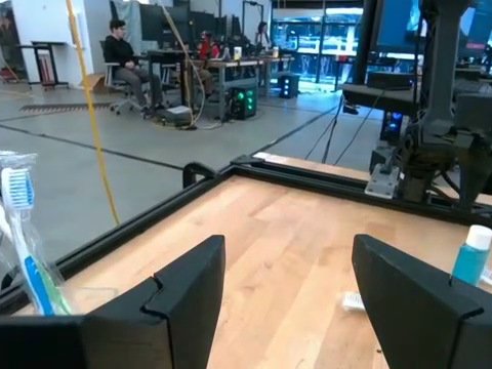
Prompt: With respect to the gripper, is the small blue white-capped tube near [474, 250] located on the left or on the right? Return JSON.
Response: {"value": "right"}

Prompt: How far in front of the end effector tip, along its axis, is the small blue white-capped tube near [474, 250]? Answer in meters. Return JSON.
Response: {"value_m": 0.230}

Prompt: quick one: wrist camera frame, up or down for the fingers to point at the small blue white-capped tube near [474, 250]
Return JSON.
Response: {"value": "down"}

